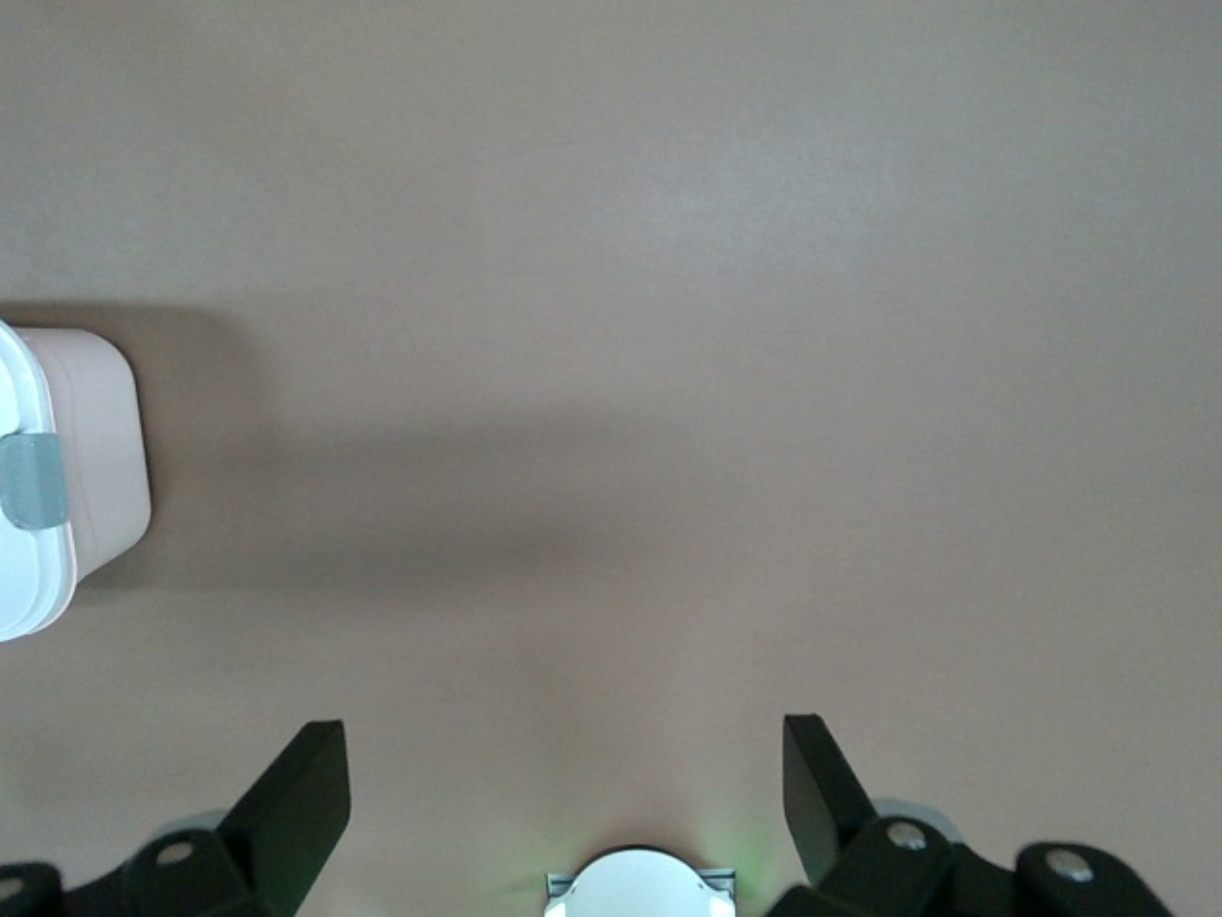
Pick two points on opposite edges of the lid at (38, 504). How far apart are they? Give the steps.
Actual size ≈ 19.1 cm
Edges: (38, 362), (38, 629)
Size in pixels = 629 − 362 = 267 px
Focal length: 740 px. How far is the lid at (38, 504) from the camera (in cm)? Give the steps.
Depth = focal length × actual size ÷ size in pixels = 740 × 19.1 ÷ 267 = 52.9 cm
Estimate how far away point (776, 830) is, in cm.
71.3
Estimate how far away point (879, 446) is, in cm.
62.5
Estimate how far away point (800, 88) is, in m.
0.56
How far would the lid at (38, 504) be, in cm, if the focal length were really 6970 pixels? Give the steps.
Depth = focal length × actual size ÷ size in pixels = 6970 × 19.1 ÷ 267 = 498.6 cm
